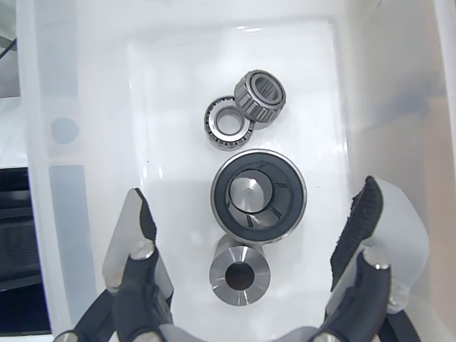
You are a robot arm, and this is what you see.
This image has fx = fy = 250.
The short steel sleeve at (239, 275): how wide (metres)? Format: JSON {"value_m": 0.037}
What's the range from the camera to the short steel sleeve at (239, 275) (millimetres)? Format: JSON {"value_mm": 148}
